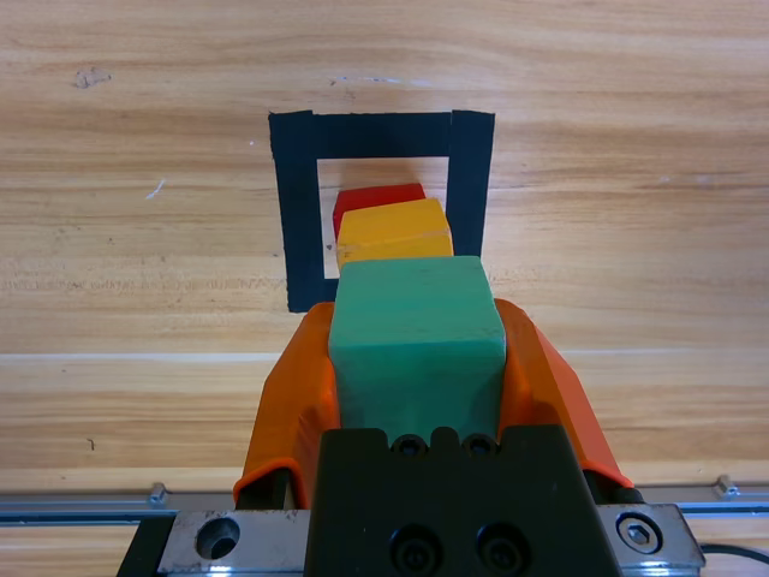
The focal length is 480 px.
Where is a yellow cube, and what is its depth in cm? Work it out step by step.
Pixel: (412, 228)
Edge pixels: (338, 240), (448, 225)
Span in the image = √((448 - 338)² + (240 - 225)²) = 111 px
Actual span ≈ 3.8 cm
Distance = focal length × actual span / span in the image = 480 × 3.8 / 111 = 16.4 cm
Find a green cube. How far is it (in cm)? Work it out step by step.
Pixel: (417, 331)
Edge pixels: (329, 353), (505, 346)
Span in the image = √((505 - 329)² + (353 - 346)²) = 176 px
Actual span ≈ 4.1 cm
Distance = focal length × actual span / span in the image = 480 × 4.1 / 176 = 11.2 cm
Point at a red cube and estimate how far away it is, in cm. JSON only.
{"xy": [353, 198], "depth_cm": 21.9}
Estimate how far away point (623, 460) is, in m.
0.317
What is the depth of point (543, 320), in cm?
26.5
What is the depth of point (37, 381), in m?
0.280
